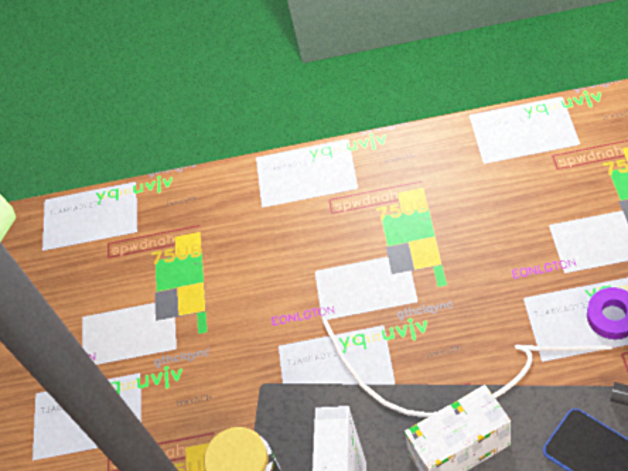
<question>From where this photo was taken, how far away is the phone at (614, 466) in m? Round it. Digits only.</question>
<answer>1.1</answer>
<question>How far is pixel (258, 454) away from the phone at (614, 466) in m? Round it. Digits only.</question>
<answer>0.4</answer>
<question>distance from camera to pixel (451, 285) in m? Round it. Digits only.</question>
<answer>1.3</answer>
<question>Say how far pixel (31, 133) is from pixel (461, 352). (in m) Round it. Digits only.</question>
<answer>1.7</answer>
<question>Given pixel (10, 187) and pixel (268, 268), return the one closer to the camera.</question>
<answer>pixel (268, 268)</answer>
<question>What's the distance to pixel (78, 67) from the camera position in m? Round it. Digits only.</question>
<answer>2.7</answer>
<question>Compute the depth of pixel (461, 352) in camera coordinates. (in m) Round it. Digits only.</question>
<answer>1.2</answer>
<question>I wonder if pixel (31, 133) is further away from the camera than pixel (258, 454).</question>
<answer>Yes</answer>
